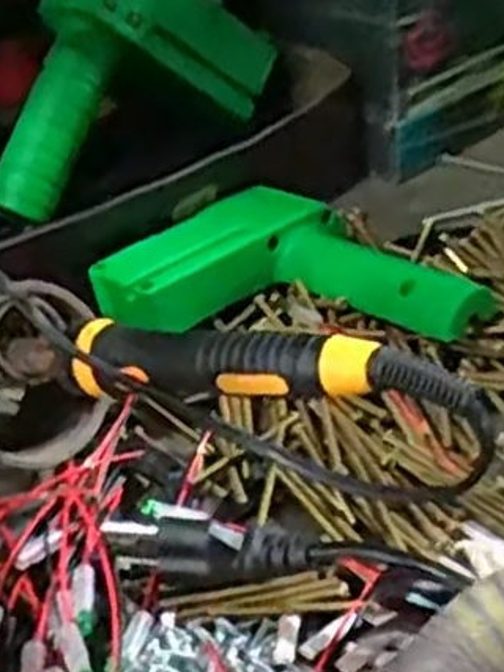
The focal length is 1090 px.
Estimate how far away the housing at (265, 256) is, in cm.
48.3
